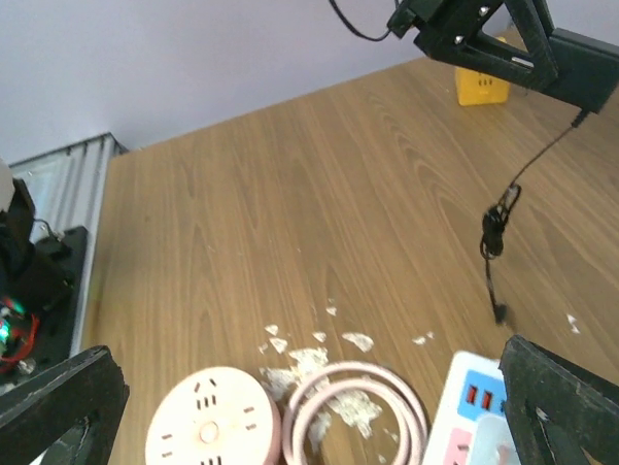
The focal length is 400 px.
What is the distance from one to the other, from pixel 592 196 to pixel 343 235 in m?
0.26

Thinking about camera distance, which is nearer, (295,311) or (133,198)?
(295,311)

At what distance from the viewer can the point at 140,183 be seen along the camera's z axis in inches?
22.50

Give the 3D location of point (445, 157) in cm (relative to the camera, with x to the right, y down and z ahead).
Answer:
(16.3, -9.0, 48.0)

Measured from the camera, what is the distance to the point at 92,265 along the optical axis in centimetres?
48.5

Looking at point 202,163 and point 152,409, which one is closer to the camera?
point 152,409

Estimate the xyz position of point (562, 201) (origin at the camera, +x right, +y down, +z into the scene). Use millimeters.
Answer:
(258, -31, 406)

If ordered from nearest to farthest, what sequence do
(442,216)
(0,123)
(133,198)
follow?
1. (442,216)
2. (133,198)
3. (0,123)

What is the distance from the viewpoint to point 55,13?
0.53 m

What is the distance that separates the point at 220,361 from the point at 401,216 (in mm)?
236

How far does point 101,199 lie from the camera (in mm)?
565

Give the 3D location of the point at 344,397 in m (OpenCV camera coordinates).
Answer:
(0.028, 0.134, 0.328)

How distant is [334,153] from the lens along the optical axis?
52.6 cm

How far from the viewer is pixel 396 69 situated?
627 millimetres

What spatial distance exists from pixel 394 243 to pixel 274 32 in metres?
0.39

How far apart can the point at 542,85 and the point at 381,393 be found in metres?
0.25

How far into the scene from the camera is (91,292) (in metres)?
0.46

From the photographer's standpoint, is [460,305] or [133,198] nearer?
[460,305]

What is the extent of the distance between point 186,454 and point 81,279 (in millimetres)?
267

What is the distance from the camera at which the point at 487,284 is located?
366 mm

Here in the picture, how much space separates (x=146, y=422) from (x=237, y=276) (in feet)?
0.51

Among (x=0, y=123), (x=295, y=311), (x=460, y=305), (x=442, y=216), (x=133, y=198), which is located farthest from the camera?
(x=0, y=123)

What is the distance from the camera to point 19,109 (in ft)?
1.99
